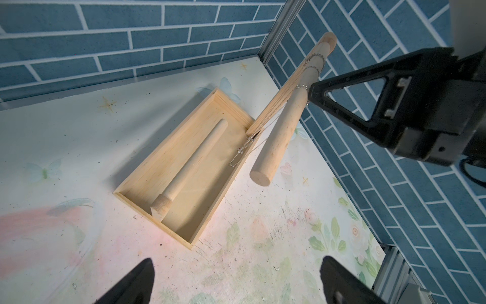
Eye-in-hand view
Would pushing the bar at 286,123 to the left, as seen from the camera, move it toward the dowel at 194,163?

Yes

If the arm must approach the dowel at 194,163 from the side without crossing over the bar at 286,123 in the image, should it come from the right or left?

Left

By the rule that equal-sized things look smaller with distance, which of two equal-sized objects at these positions would seem largest, the bar at 286,123 or the dowel at 194,163?

The bar

Subtracting the camera distance of the dowel at 194,163 from that of the bar at 286,123, is the result negative or positive?

Negative

